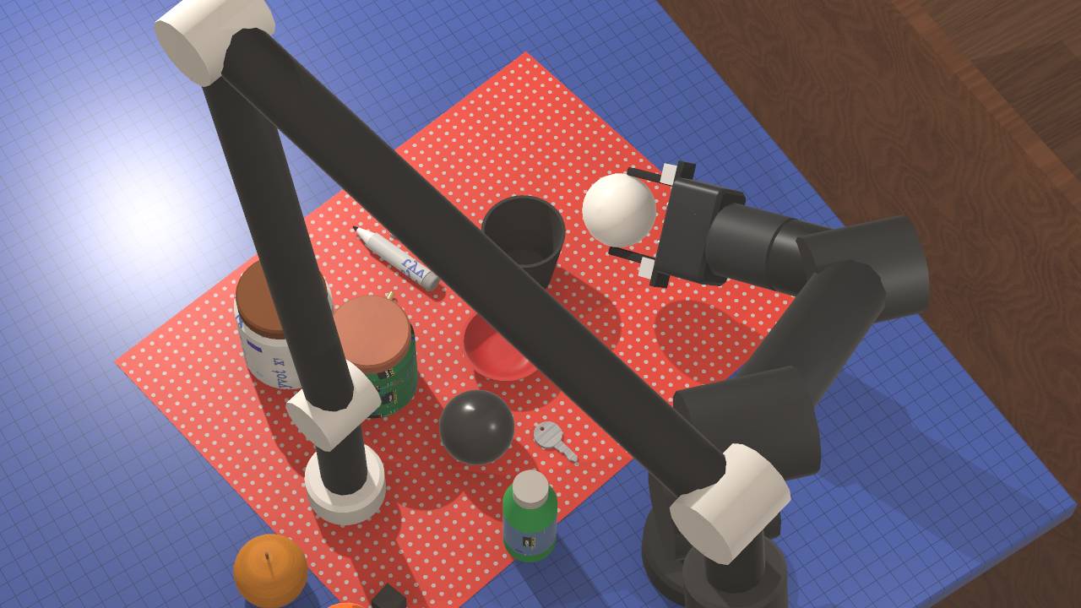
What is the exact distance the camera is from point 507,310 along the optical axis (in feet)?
4.662

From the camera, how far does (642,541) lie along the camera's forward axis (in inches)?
76.31

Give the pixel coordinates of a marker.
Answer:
(399, 259)

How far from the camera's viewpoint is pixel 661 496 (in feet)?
6.009

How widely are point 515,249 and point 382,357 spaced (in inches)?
8.69

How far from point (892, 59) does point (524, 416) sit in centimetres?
49.0

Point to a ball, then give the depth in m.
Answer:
(619, 210), 1.966 m

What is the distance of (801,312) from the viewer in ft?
5.755

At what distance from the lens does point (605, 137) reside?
216.2 centimetres

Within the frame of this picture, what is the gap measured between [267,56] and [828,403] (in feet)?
2.547

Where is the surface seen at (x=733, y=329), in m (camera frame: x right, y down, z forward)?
(0.177, 0.024, 2.060)

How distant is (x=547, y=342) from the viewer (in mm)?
1420

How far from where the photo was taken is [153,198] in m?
2.123

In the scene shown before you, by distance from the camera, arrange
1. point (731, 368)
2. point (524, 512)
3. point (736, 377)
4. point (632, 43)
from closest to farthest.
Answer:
point (736, 377)
point (524, 512)
point (731, 368)
point (632, 43)

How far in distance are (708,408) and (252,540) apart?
1.542ft

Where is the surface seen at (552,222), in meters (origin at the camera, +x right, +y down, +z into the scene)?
(0.011, -0.074, 2.043)

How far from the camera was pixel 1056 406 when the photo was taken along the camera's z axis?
2172 mm

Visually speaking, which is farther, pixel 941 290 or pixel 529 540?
pixel 941 290

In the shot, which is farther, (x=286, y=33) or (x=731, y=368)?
(x=286, y=33)
